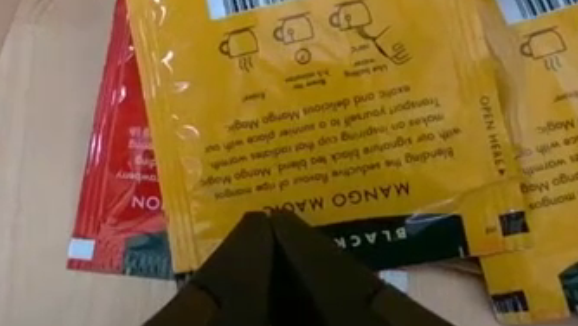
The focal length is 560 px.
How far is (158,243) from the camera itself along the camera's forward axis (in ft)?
0.351

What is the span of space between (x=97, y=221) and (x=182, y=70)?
3.4 centimetres

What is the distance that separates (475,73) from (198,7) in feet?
0.174

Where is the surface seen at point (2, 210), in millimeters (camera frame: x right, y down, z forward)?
(-58, 10, 107)

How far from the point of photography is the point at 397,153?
10.7 cm

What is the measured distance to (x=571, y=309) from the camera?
10.8 centimetres

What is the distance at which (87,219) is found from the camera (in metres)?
0.108

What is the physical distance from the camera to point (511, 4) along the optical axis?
0.413ft

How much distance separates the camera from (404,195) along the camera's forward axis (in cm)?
10.7

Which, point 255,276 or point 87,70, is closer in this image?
point 255,276

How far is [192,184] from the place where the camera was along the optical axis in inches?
4.18

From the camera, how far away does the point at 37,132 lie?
0.114m

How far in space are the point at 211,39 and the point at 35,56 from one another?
0.046 metres

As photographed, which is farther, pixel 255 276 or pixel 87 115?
pixel 87 115

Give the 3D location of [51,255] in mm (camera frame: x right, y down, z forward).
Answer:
(-46, 18, 104)

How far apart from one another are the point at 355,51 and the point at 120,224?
0.056 metres
